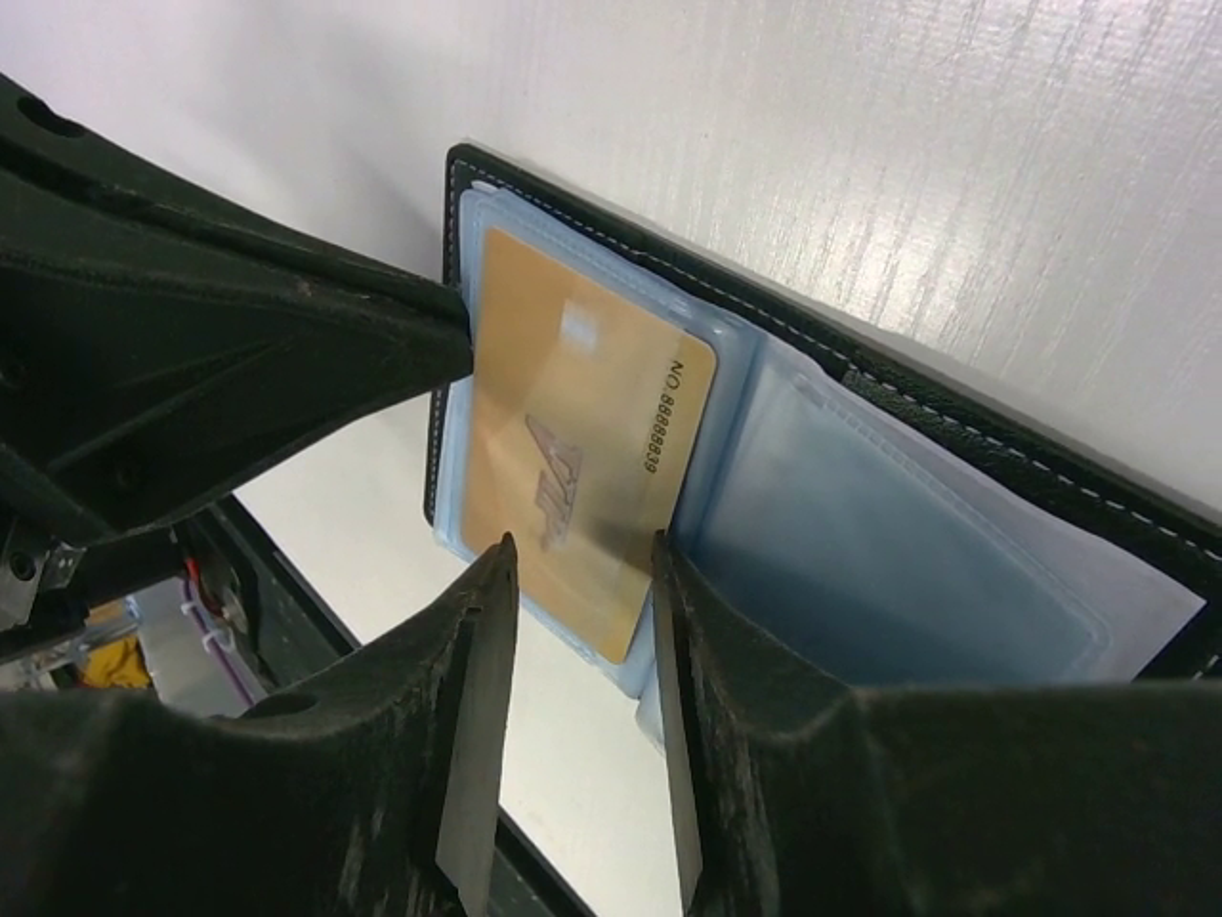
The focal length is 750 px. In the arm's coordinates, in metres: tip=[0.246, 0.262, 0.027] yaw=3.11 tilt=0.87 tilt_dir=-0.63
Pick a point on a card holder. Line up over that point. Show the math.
Card holder: pixel (1110, 612)
Where the gripper would land: (612, 547)
Offset right in the picture ~ 0.084 m
Offset up in the picture ~ 0.023 m (measured in the arm's xy plane; from this camera angle, the point appears below the landing spot)
Picture right, in the arm's axes = (cos(yaw), sin(yaw)) = (cos(3.11), sin(3.11)) = (-1.000, 0.032)
Picture up, in the arm's axes = (-sin(yaw), cos(yaw)) = (-0.032, -1.000)
Move = offset right * picture right + offset up * picture up = 0.084 * (-1.000, 0.032) + 0.023 * (-0.032, -1.000) = (-0.085, -0.020) m
New position = tip + move = (0.246, 0.262) + (-0.085, -0.020) = (0.161, 0.242) m
Distance to move = sqrt((-0.085)**2 + (-0.020)**2) = 0.087 m
Already lined up (within 0.02 m)? 0.087 >= 0.02, so no
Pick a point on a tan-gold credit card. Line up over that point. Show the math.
Tan-gold credit card: pixel (592, 386)
Where the gripper would land: (612, 547)
Offset right in the picture ~ -0.004 m
Offset up in the picture ~ 0.034 m
Picture right, in the arm's axes = (cos(yaw), sin(yaw)) = (cos(3.11), sin(3.11)) = (-1.000, 0.032)
Picture up, in the arm's axes = (-sin(yaw), cos(yaw)) = (-0.032, -1.000)
Move = offset right * picture right + offset up * picture up = -0.004 * (-1.000, 0.032) + 0.034 * (-0.032, -1.000) = (0.003, -0.034) m
New position = tip + move = (0.246, 0.262) + (0.003, -0.034) = (0.249, 0.228) m
Distance to move = sqrt(0.003**2 + (-0.034)**2) = 0.034 m
Already lined up (within 0.02 m)? 0.034 >= 0.02, so no
